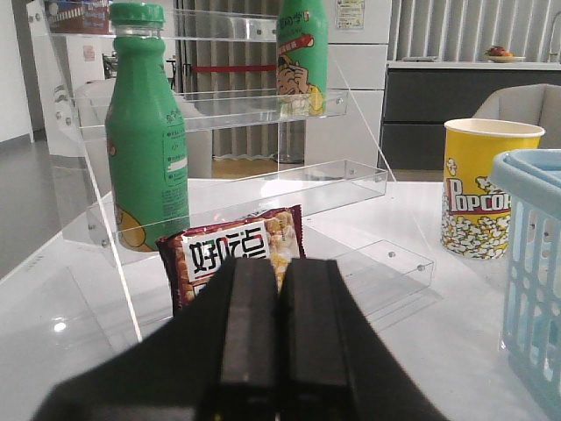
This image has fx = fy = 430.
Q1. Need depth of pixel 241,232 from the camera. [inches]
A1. About 14.9 in.

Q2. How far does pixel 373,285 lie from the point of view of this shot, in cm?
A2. About 52.9 cm.

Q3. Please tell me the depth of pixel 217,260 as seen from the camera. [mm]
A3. About 363 mm.

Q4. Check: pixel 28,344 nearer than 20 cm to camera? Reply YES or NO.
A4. NO.

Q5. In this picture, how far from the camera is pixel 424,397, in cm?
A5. About 7.0 cm.

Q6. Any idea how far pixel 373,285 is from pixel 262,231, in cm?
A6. About 20.6 cm.

